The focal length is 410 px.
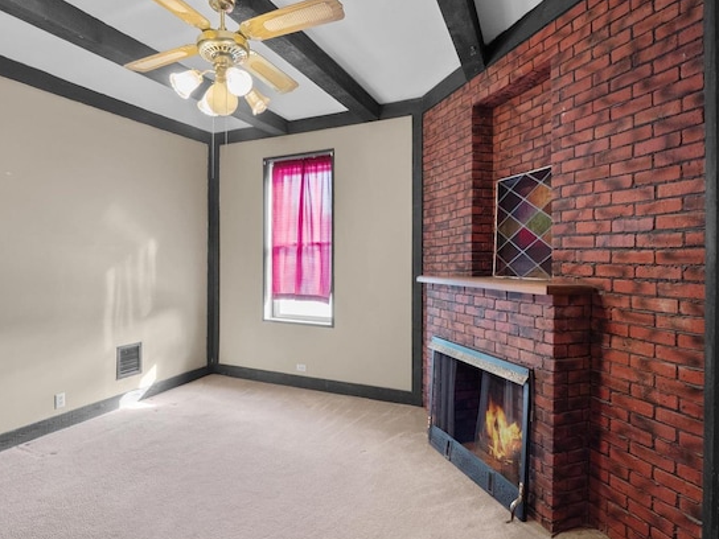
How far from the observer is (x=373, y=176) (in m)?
4.03

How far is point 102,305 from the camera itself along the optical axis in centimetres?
360

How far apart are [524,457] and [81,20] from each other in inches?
143

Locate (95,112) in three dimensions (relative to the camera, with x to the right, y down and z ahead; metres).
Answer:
(-2.32, -1.38, 3.51)

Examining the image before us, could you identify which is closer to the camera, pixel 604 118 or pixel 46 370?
pixel 604 118

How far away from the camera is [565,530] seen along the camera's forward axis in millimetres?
2119

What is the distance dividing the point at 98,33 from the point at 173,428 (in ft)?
9.59

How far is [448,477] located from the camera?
2610 millimetres

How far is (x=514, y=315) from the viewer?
2.35 meters

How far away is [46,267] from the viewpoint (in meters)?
3.16

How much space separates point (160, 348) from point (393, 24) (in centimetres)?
366

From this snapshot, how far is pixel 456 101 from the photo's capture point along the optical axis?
3.35m

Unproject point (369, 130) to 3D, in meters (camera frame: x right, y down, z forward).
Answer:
(0.09, -1.38, 4.03)

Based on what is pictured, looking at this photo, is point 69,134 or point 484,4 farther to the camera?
point 69,134

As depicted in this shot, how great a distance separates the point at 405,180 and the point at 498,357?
2026 millimetres

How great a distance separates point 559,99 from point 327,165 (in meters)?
2.43

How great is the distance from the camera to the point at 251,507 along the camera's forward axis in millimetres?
2283

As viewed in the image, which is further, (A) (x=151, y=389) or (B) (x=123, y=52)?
(A) (x=151, y=389)

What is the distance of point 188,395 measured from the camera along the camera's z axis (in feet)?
13.4

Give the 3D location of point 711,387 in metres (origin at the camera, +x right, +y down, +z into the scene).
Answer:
(1.38, 0.46, 1.64)

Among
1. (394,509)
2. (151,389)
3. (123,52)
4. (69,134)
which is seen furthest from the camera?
(151,389)

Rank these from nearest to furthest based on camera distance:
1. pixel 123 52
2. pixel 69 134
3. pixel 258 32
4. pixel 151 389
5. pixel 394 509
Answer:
1. pixel 258 32
2. pixel 394 509
3. pixel 123 52
4. pixel 69 134
5. pixel 151 389

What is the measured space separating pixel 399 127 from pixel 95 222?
2.90m
